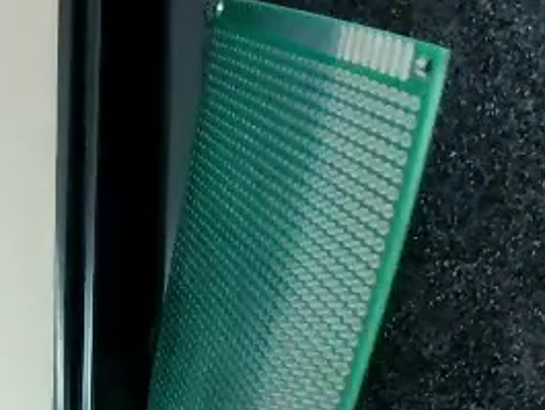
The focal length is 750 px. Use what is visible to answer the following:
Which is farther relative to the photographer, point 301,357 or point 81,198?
point 81,198

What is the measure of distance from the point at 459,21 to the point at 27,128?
0.371 ft

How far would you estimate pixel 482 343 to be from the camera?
16.0 centimetres

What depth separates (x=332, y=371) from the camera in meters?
0.113

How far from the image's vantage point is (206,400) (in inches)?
5.91

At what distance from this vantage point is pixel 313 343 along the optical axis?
117 millimetres

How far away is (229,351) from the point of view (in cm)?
14.3

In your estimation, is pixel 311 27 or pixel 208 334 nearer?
pixel 311 27

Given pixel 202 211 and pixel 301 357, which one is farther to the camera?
pixel 202 211

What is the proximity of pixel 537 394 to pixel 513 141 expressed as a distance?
56mm

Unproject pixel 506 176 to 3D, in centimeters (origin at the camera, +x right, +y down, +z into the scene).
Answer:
(5.0, -0.7, 15.3)

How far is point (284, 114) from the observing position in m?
0.131

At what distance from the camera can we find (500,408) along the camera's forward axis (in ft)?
0.526

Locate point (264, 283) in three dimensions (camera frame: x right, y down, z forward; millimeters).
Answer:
(-1, 14, 132)

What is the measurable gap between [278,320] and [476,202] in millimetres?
56

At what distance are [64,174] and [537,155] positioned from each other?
101 mm

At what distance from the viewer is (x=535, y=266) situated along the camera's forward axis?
0.505ft

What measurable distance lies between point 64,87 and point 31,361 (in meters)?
0.089

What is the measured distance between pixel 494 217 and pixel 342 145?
0.184 feet

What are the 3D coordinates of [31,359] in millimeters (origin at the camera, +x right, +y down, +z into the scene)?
(-69, 44, 202)

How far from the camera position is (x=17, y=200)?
19.4 centimetres
